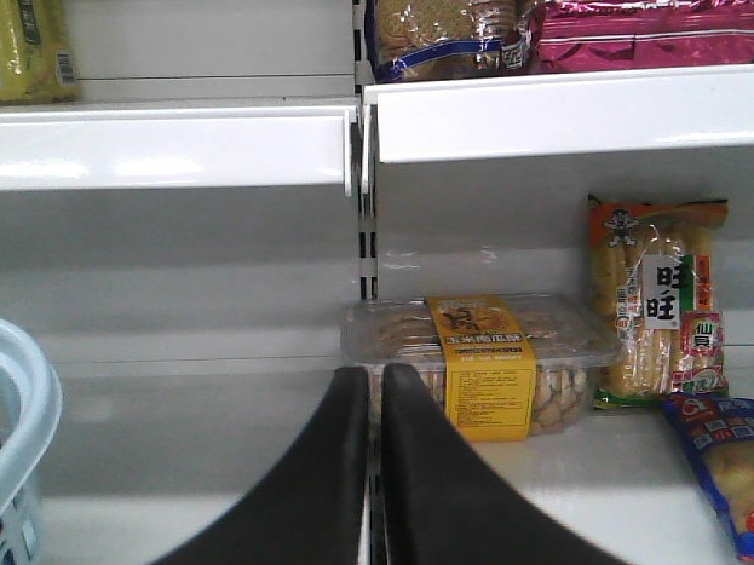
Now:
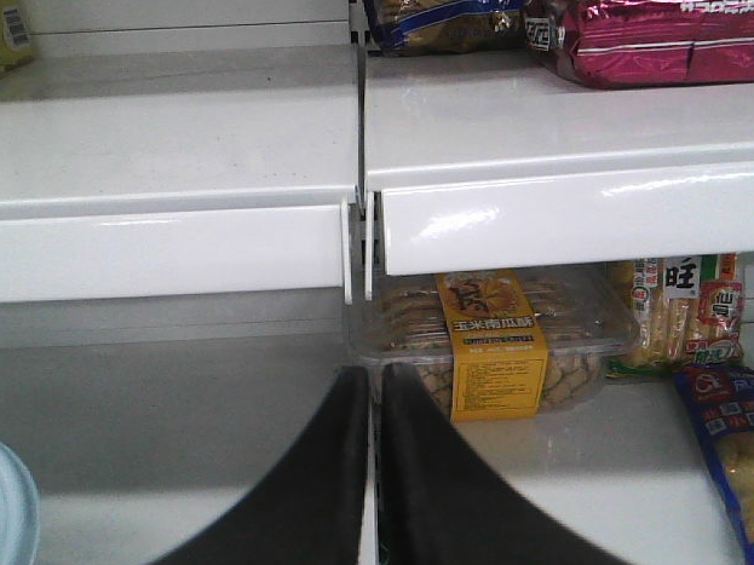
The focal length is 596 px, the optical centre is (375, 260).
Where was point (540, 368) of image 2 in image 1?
[529, 379]
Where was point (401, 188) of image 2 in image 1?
[392, 97]
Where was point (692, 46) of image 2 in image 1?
[634, 39]
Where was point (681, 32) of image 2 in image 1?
[624, 26]
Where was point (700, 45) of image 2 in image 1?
[640, 38]
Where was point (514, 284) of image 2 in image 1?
[505, 312]
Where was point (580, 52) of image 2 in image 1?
[541, 42]
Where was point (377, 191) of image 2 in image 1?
[373, 104]
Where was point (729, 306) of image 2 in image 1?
[709, 337]
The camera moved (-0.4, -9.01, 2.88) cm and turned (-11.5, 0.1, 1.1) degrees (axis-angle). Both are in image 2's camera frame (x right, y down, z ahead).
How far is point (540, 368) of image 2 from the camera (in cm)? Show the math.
Match in image 1: (529, 379)
Lens distortion: small
Corrected for the turn = (529, 379) rotated by (11.5, -0.1, -1.1) degrees = (526, 255)
Shift in y = 255 - 368 = -113 px
Pixels from centre = 255 - 260 = -5 px
Depth = (focal length · move down - pixels from centre · move ahead) / shift = (596 · (-9.01) - (-5) · 2.88) / (-113) = (-5369.96 - (-14.4)) / (-113) = -5355.56 / (-113) = 47.4 cm
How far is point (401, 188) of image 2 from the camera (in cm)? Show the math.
Match in image 1: (392, 97)
Lens distortion: small
Corrected for the turn = (392, 97) rotated by (11.5, -0.1, -1.1) degrees = (388, -41)
Shift in y = -41 - 188 = -229 px
Pixels from centre = -41 - 260 = -301 px
Depth = (focal length · move down - pixels from centre · move ahead) / shift = (596 · (-9.01) - (-301) · 2.88) / (-229) = (-5369.96 - (-866.88)) / (-229) = -4503.08 / (-229) = 19.7 cm
